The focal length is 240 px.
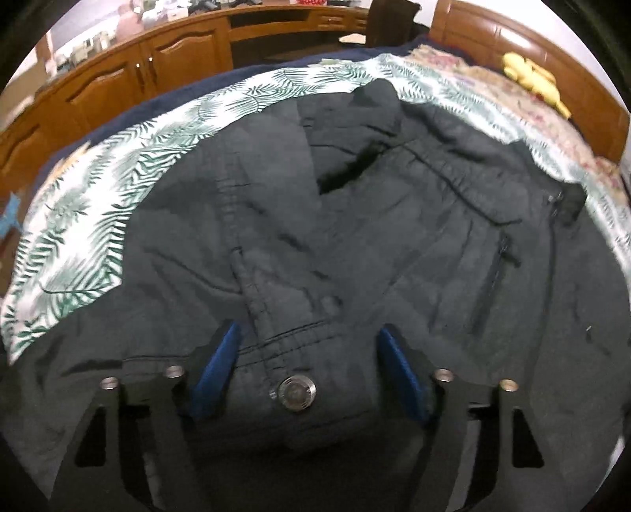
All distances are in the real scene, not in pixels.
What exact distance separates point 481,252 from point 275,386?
17.5cm

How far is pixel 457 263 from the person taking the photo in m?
0.150

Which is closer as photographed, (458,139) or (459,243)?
(459,243)

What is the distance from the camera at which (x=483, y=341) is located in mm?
119

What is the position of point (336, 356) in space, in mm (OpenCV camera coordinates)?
(13, 45, 109)

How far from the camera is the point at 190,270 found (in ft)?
0.452

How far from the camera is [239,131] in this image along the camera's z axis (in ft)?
0.611

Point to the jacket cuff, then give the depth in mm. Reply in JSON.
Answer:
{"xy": [300, 378], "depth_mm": 98}

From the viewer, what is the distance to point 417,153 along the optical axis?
0.201m

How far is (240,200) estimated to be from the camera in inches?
6.11

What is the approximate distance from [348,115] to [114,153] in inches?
13.99

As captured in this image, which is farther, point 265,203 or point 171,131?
point 171,131

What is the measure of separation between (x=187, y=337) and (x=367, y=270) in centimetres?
11.0

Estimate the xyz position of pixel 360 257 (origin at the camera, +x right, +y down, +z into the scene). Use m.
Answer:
(0.030, -0.002, 0.143)

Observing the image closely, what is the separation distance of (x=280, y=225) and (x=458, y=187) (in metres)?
0.171

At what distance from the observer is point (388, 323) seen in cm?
12.5

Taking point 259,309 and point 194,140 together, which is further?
point 194,140

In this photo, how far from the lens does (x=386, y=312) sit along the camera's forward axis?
0.420ft
